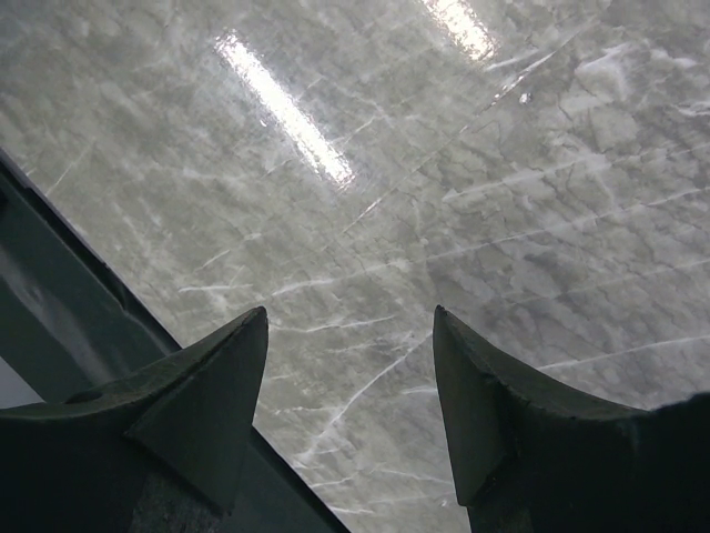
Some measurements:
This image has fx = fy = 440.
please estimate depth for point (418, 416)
around 0.266 m

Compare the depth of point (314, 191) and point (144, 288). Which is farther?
point (144, 288)

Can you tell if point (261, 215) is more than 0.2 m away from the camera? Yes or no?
yes

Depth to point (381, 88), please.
around 0.217 m

